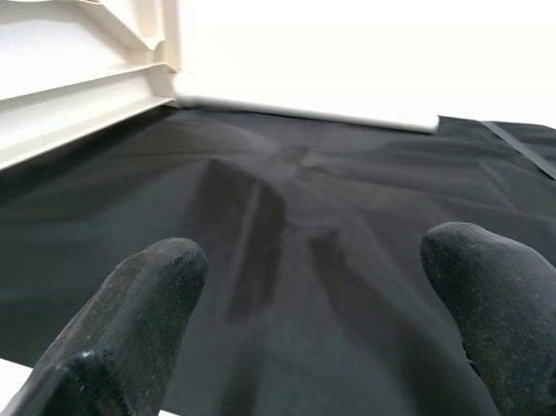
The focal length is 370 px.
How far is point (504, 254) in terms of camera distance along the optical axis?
0.241ft

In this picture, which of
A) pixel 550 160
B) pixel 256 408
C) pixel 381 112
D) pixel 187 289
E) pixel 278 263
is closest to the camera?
pixel 187 289

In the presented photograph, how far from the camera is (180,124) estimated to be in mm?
430

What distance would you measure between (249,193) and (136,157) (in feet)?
0.39

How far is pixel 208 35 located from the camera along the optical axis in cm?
54.1

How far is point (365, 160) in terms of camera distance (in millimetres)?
365

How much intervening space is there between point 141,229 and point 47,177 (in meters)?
0.11

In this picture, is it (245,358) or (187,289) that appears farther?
(245,358)

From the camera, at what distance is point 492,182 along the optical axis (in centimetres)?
33.1

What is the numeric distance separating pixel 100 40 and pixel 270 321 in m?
0.35

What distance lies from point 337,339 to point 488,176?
26.3 cm

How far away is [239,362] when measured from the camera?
154mm

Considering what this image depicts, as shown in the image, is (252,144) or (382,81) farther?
(382,81)

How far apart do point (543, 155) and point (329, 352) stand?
372 mm

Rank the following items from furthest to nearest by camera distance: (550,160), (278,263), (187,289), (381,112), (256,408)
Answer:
(381,112), (550,160), (278,263), (256,408), (187,289)

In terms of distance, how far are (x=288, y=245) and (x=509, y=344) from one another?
0.16 metres

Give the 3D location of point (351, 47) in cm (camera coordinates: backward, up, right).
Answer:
(-53.2, 23.1, 10.6)

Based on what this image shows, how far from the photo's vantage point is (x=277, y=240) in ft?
0.74

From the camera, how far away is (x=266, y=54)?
547 mm

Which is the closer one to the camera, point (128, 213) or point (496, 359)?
point (496, 359)

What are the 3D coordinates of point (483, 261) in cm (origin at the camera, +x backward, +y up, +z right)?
(-7.5, -1.1, 4.2)

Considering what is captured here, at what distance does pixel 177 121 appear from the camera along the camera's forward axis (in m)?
0.45

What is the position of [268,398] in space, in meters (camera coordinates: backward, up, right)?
(-0.141, -0.072, -0.003)
